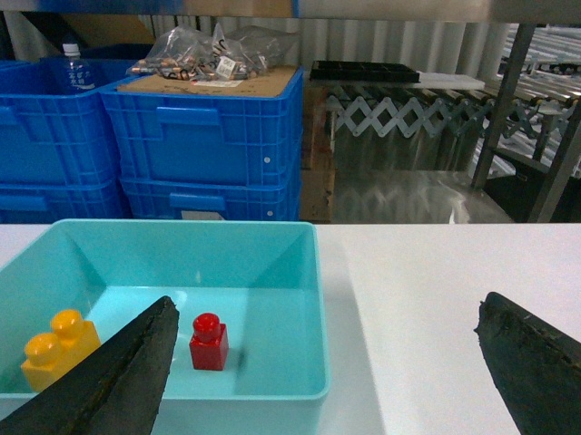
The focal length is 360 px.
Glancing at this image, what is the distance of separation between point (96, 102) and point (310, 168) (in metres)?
0.610

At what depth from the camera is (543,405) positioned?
0.078 meters

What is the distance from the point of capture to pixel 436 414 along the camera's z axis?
0.344 metres

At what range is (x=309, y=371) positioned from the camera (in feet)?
1.215

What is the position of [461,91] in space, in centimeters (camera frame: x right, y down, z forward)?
(73.2, -59.8, 159.2)

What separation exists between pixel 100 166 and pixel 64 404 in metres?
0.669

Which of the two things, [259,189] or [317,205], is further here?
[317,205]

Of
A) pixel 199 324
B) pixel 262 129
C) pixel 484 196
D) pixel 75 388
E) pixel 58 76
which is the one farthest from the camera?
pixel 484 196

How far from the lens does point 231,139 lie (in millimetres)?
619

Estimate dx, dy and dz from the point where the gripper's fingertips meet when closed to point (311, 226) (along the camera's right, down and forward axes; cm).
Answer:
(1.1, -2.4, 33.7)

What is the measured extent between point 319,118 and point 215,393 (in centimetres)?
91.5

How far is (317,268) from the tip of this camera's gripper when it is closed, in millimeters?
263

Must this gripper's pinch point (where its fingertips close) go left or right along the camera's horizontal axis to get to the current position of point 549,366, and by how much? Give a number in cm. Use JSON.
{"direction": "right", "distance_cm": 4.4}

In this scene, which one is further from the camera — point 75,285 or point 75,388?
point 75,285

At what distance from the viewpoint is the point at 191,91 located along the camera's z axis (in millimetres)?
696

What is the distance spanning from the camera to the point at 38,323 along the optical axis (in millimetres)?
391

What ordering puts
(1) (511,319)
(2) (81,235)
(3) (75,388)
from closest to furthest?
(3) (75,388)
(1) (511,319)
(2) (81,235)

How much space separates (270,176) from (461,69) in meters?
1.867

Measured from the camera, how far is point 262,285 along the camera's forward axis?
48.1 centimetres

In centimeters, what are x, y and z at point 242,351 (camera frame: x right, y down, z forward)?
(-5.6, 13.5, 39.5)

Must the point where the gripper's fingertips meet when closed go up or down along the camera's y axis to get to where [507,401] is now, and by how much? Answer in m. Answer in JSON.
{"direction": "down", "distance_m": 0.020}

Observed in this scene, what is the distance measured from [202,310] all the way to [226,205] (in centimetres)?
27.0

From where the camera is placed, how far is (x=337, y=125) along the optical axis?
58.63 inches

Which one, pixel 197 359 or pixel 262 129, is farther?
pixel 262 129

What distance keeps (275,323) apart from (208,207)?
0.315 metres

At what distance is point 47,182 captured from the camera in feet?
2.115

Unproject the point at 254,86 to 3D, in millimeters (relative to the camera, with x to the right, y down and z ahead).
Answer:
(-80, -282, 730)
